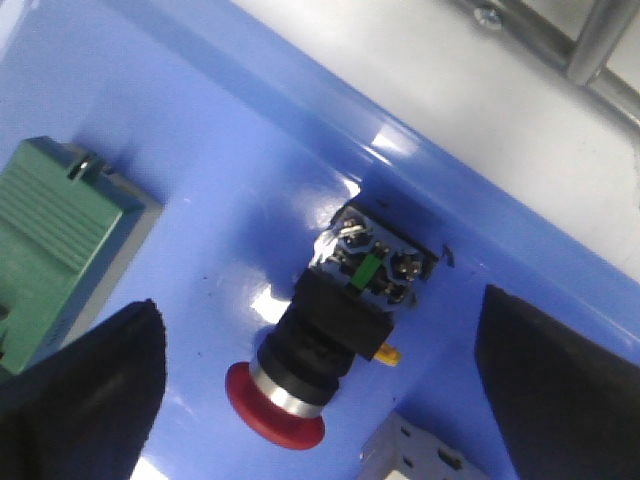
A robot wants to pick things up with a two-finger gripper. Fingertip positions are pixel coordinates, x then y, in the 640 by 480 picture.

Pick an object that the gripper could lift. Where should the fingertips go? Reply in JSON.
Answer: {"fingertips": [[271, 266], [416, 371]]}

